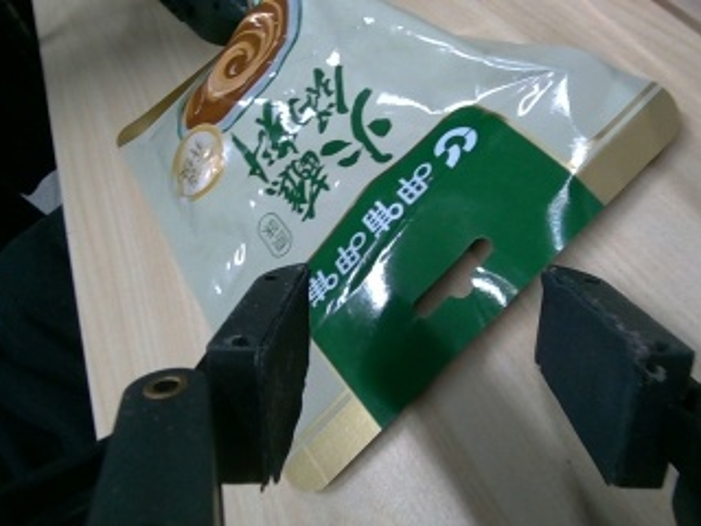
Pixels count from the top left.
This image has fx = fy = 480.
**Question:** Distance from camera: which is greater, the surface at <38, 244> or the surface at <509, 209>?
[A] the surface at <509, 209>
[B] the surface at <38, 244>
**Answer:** B

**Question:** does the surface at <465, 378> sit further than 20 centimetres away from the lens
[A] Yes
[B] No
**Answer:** B

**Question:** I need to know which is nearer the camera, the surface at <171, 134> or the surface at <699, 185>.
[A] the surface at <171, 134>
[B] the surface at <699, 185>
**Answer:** B

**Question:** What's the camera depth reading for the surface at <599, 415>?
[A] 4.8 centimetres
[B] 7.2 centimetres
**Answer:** B

